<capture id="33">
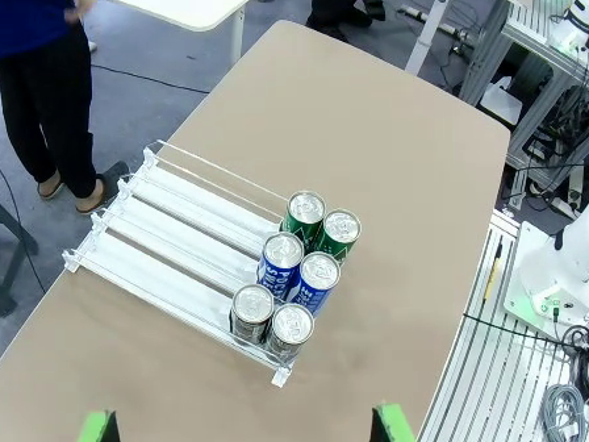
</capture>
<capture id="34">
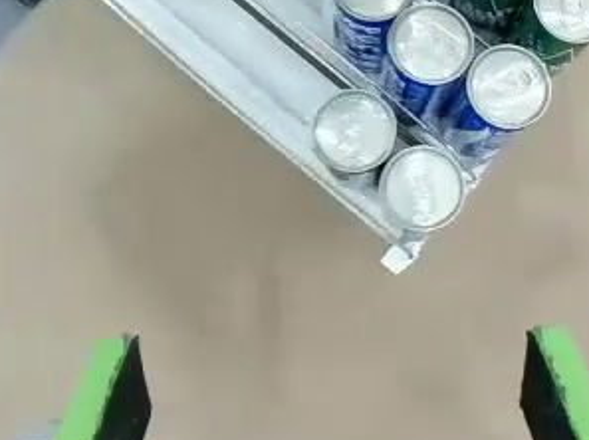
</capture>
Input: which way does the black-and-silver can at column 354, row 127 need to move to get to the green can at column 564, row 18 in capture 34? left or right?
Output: right
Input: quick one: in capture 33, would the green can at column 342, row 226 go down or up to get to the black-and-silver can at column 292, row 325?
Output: down
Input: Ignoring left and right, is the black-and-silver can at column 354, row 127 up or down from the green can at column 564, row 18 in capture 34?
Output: down
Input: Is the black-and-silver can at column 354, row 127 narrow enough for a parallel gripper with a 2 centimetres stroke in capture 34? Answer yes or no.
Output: no
